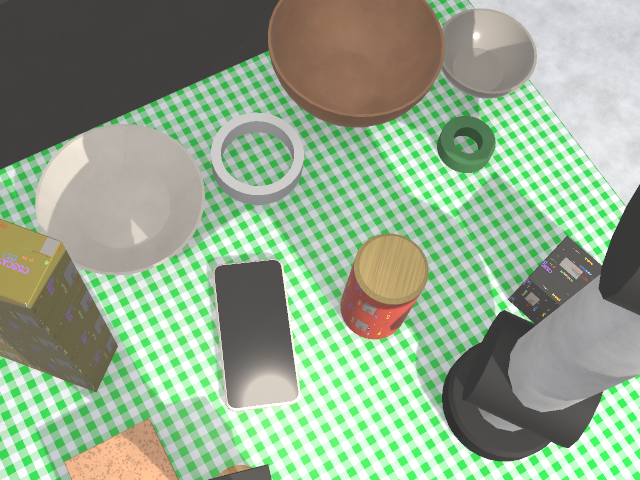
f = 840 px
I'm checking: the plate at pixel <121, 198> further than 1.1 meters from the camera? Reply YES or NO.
NO

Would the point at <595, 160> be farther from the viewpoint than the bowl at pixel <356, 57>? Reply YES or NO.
YES

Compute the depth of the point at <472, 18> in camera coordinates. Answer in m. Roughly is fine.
In this image, the depth of the point at <472, 18> is roughly 0.95 meters.

